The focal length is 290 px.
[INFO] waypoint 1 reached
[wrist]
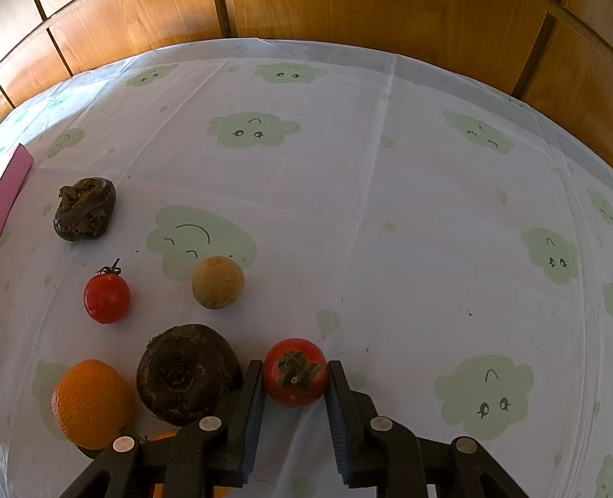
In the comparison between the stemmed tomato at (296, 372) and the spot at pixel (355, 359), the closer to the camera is the stemmed tomato at (296, 372).
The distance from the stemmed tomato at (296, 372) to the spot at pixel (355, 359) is 3.6 cm.
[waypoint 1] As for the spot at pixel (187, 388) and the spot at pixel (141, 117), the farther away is the spot at pixel (141, 117).
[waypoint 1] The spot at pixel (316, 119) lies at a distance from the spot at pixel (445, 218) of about 11.4 cm.
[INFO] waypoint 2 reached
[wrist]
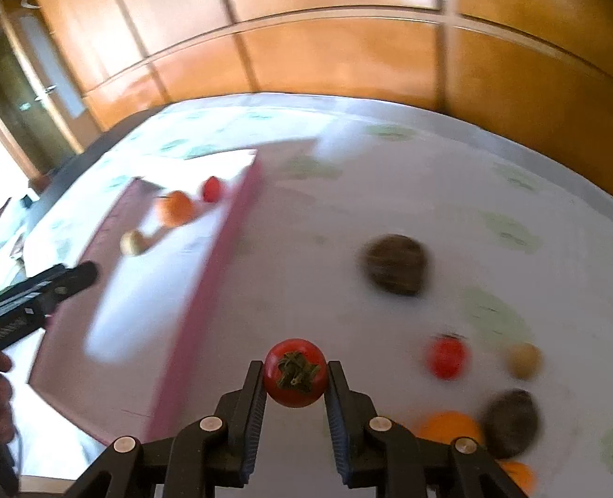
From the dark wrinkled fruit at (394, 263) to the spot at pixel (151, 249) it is 23.4 cm.
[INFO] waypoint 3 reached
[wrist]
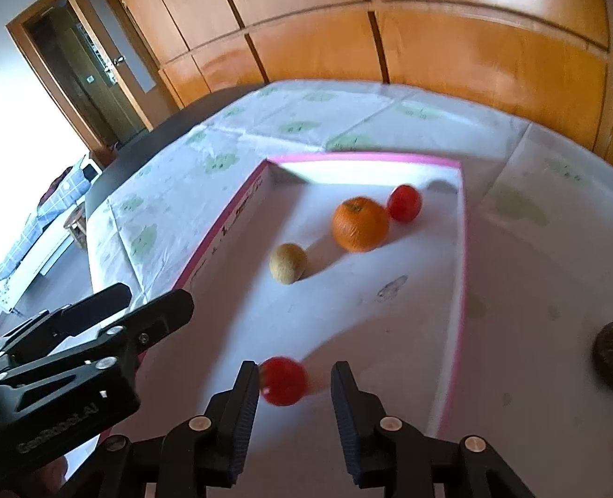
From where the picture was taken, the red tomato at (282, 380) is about 13.2 cm away.
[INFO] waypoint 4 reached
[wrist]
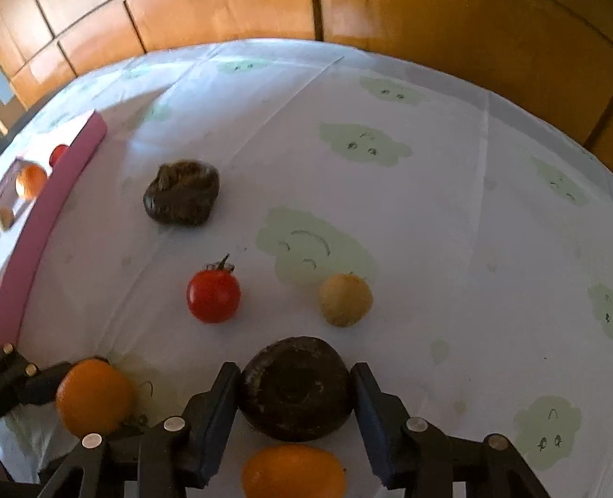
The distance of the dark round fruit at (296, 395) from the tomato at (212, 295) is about 5.7 cm.
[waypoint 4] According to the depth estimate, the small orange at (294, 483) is 7.2 cm from the camera.
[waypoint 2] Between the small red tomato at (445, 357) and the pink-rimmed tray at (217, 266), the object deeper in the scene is the pink-rimmed tray.
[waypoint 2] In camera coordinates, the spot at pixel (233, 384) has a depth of 17.0 cm.
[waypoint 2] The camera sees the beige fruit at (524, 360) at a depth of 13.4 cm.
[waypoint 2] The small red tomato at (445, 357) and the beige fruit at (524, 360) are 6.0 cm apart.
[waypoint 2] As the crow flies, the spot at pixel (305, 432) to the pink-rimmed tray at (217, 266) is 14.0 cm.
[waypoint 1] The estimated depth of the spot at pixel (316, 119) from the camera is 19.8 cm.
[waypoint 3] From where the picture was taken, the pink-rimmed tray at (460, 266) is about 14.9 cm away.
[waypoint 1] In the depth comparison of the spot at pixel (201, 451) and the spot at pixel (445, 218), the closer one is the spot at pixel (201, 451).
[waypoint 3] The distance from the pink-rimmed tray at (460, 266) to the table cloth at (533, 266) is 7.8 cm.
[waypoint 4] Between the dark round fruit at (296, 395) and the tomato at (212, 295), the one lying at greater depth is the tomato.
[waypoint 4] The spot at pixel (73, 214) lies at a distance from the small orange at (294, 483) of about 24.6 cm.
